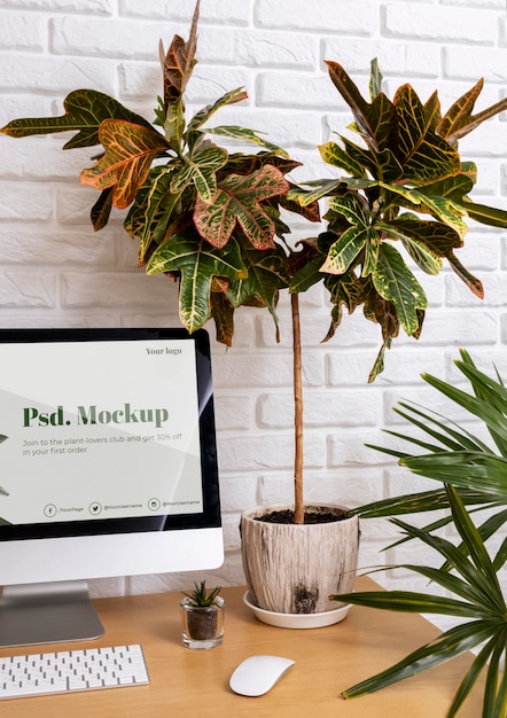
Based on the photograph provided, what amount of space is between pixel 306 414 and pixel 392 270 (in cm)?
53

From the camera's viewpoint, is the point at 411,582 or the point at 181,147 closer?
the point at 181,147

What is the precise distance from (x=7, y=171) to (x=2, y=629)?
31.0 inches

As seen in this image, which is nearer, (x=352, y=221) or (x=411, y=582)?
(x=352, y=221)

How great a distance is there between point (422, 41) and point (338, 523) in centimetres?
102

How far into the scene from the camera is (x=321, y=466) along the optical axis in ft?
5.28

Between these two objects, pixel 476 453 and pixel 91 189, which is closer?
pixel 476 453

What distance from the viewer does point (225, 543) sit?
5.11 ft

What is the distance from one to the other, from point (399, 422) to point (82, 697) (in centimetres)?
87

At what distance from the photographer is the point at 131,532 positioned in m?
1.28

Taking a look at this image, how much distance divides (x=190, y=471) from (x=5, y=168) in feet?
2.12

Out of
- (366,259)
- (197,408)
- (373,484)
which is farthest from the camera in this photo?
(373,484)

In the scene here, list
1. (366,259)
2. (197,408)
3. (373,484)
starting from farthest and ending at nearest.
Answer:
(373,484) > (197,408) > (366,259)

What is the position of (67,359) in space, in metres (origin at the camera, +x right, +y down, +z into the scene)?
(-0.31, 0.00, 1.32)

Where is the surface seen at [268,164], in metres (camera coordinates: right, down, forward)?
(0.02, -0.29, 1.21)

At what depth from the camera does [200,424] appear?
1.35m

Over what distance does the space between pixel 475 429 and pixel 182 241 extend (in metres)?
0.85

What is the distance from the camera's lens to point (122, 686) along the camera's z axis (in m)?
1.04

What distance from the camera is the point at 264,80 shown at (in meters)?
1.56

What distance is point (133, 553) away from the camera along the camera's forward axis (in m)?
1.27

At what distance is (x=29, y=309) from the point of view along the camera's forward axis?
146 centimetres

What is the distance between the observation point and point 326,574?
125cm

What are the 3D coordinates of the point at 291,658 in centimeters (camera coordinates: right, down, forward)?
(5, 43, 114)
